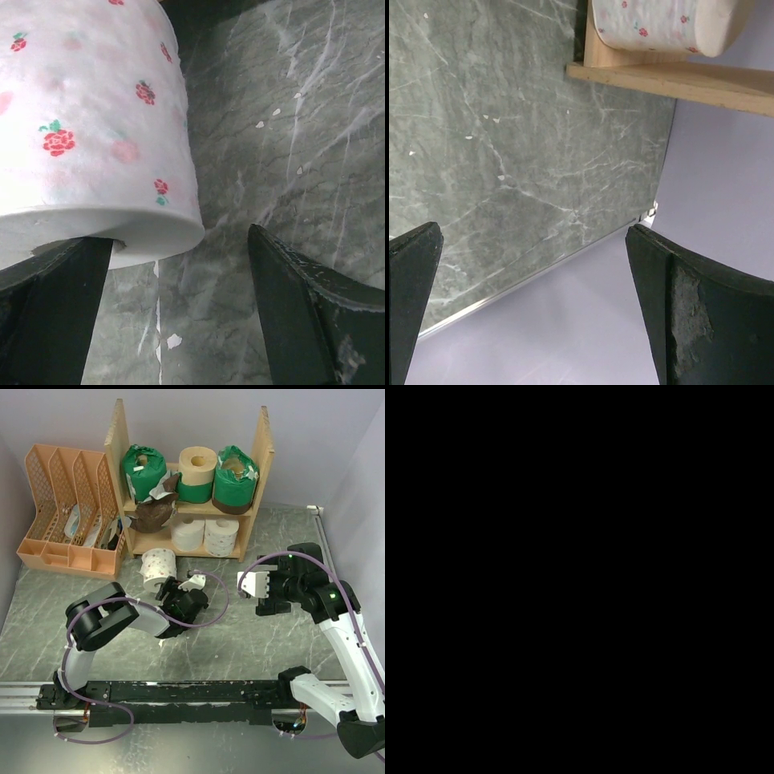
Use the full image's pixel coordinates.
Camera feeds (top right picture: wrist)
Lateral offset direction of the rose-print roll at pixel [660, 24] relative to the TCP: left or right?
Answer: right
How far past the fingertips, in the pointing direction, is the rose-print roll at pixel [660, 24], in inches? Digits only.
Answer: 8.1
